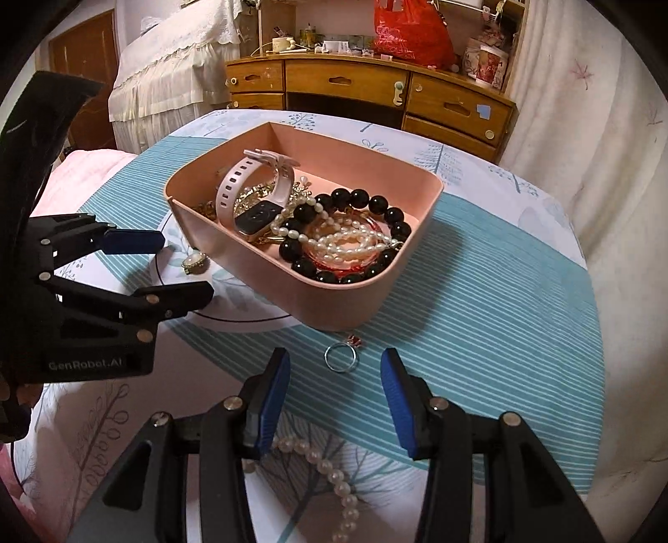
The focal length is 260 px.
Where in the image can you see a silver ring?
(340, 356)

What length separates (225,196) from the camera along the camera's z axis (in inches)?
5.29

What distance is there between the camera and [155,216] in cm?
19.9

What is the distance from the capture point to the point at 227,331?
14.0 centimetres

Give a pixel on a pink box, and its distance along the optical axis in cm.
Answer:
(334, 301), 11.2 cm

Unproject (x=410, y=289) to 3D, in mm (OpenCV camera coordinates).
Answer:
(49, 1, 160)

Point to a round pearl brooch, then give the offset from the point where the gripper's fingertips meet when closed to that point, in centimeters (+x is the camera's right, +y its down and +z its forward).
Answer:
(193, 262), offset (-10.2, -5.4, 3.2)

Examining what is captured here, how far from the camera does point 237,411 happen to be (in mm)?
70

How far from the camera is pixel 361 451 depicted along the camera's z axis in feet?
0.348

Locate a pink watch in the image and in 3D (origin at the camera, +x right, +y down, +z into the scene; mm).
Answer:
(250, 196), at (-69, -74, 189)

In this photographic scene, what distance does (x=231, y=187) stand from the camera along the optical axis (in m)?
0.130

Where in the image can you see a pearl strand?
(329, 472)

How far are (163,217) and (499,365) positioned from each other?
298 millimetres

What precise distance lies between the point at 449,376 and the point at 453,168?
0.814 feet

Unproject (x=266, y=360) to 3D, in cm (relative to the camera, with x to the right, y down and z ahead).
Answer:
(-3.7, 4.0, 13.1)

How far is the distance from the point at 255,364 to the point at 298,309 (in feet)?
0.127

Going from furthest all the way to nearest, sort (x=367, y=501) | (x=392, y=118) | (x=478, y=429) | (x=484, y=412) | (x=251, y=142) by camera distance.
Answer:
1. (x=392, y=118)
2. (x=251, y=142)
3. (x=484, y=412)
4. (x=367, y=501)
5. (x=478, y=429)

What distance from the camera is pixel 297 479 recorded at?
96mm

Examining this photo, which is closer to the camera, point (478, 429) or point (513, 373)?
point (478, 429)

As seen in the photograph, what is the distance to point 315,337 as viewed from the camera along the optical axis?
14.0 centimetres

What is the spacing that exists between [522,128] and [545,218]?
431mm

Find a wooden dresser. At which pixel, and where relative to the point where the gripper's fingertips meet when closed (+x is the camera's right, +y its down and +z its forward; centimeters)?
[375,92], offset (13.9, -70.6, 55.0)

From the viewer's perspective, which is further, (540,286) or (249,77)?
(249,77)
